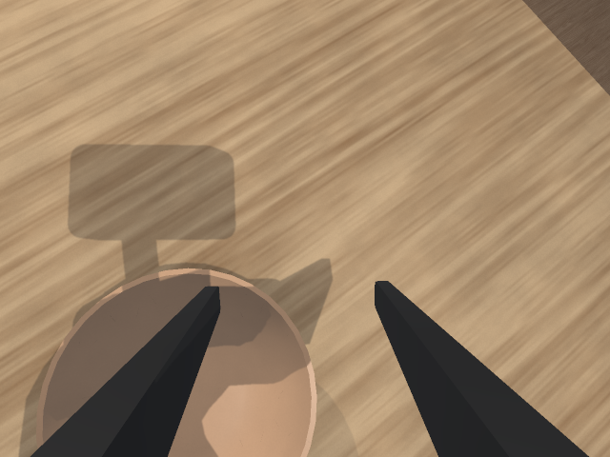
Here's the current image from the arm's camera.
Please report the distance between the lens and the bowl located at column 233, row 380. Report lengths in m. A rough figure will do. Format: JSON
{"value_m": 0.22}
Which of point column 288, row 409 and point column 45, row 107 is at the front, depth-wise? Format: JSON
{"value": "point column 288, row 409"}
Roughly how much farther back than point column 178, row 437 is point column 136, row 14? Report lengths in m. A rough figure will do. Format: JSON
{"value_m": 0.06}
